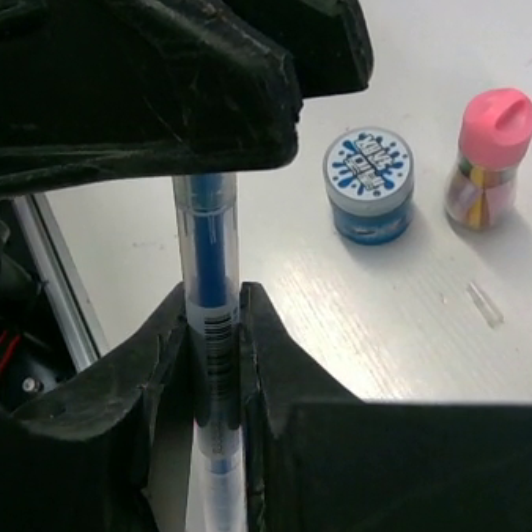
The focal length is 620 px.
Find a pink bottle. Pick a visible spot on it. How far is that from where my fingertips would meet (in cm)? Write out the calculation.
Where the fingertips would meet: pixel (219, 295), depth ~ 14.9 cm
Pink bottle: pixel (501, 117), depth ~ 36.0 cm
Forward = object depth - fingertip depth = 36.0 - 14.9 = 21.1 cm
Right of the fingertips ~ 15.7 cm
Down from the fingertips ~ -7.7 cm
Total distance = sqrt(forward**2 + right**2 + down**2) = sqrt(21.1**2 + 15.7**2 + (-7.7)**2) = 27.4 cm
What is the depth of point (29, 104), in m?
0.089
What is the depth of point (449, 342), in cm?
43.5
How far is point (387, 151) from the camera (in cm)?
43.6
